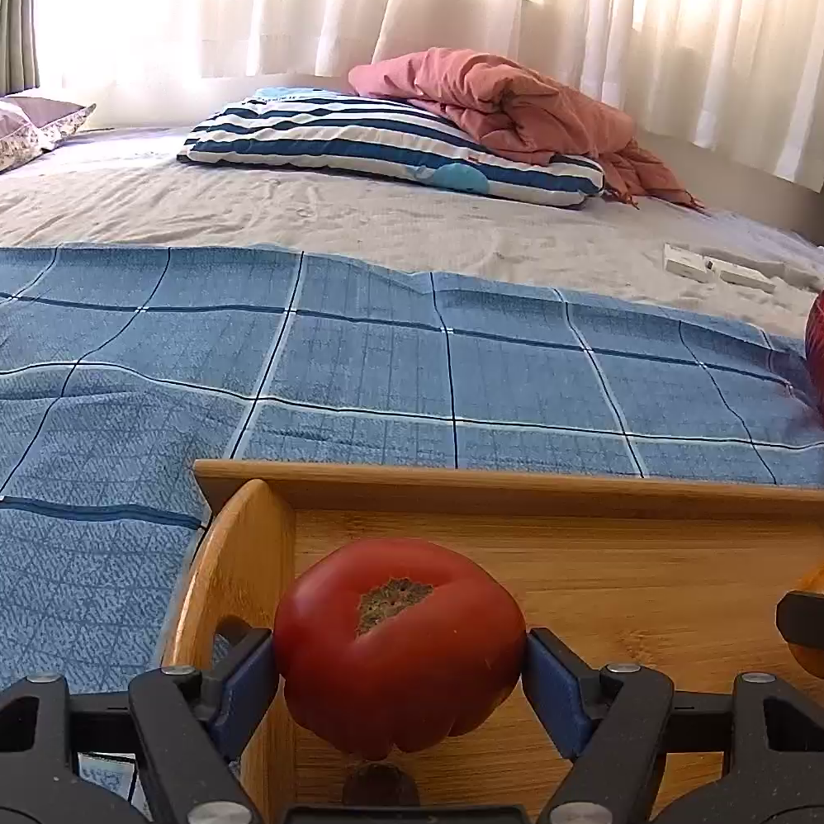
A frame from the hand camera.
Looking at the tomato and the tray, what sits nearer the lens is the tomato.
The 3D distance between the tomato at (x=400, y=646) and the tray at (x=670, y=575) comes to 0.175 meters.
Measured across, the tomato comes to 0.059 meters.
